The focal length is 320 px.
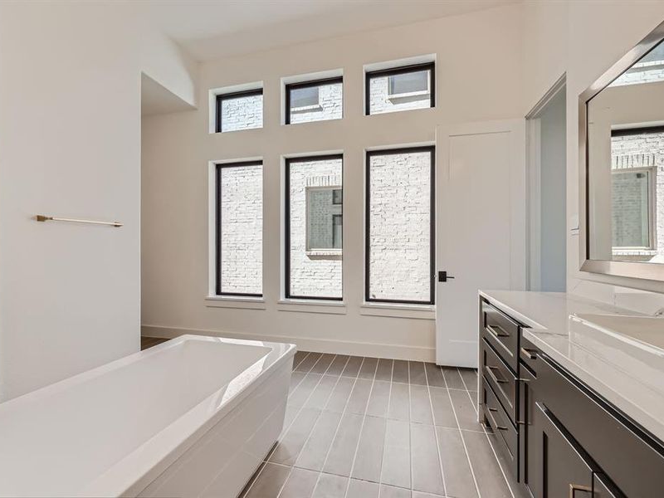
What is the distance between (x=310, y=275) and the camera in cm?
362

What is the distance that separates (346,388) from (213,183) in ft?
9.10

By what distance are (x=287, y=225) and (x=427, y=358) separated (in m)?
2.05

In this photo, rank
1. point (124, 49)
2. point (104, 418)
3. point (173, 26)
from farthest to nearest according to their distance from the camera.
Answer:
point (173, 26), point (124, 49), point (104, 418)

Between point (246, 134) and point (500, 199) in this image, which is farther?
point (246, 134)

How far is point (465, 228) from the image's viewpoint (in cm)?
295

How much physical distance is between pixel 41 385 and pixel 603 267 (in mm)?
3332

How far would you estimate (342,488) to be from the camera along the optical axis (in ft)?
4.93

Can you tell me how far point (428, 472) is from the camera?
1623 mm

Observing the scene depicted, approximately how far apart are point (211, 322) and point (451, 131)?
330 cm

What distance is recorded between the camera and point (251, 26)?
10.6ft

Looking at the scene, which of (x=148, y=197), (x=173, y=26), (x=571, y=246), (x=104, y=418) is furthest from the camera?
(x=148, y=197)

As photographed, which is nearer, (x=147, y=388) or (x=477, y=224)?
(x=147, y=388)

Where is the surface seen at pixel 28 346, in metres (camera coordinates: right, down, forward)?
(-1.87, 0.60, 1.92)

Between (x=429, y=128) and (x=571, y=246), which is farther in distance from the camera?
(x=429, y=128)

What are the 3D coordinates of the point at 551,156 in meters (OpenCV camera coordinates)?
(1.93, -0.82, 2.87)

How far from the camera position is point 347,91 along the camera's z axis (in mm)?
3360

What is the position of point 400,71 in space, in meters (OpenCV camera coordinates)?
(0.71, -1.86, 3.37)

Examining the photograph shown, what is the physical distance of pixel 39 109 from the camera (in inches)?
78.6

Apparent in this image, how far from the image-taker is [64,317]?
2140mm

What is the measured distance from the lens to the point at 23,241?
191 centimetres

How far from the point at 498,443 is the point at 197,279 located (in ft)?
10.9

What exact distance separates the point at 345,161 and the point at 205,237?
6.15 feet
